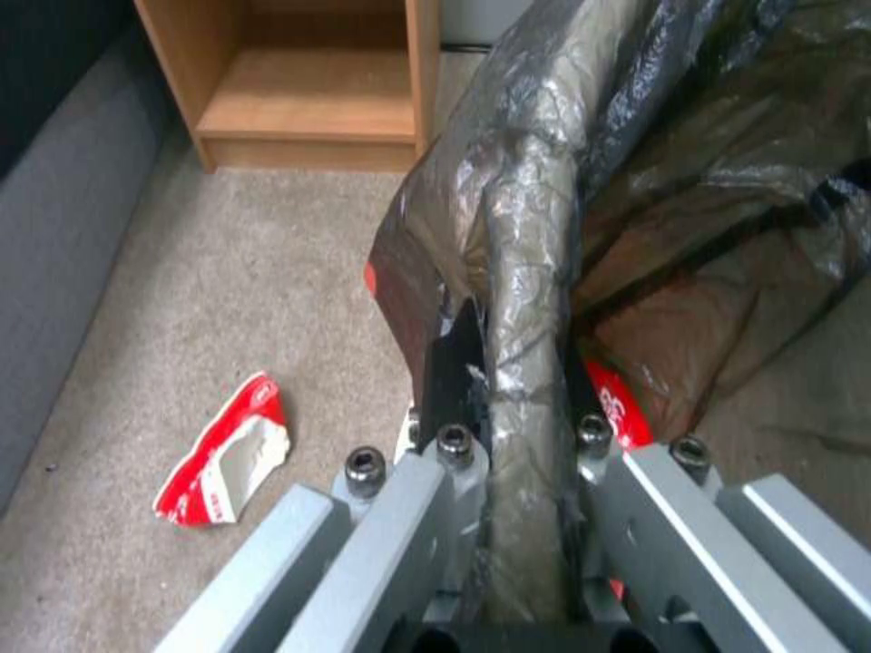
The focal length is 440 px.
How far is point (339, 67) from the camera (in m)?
0.81
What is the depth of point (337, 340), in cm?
61.9
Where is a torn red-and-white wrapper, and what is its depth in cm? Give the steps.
Location: (243, 443)
Opposite edges: (199, 434), (260, 483)
Size in the image = √((260 − 199)² + (483 − 434)²) = 78 px
Real size ≈ 8.7 cm
Distance = focal length × real size ÷ size in the image = 440 × 8.7 ÷ 78 = 49.1 cm
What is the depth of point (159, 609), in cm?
46.9
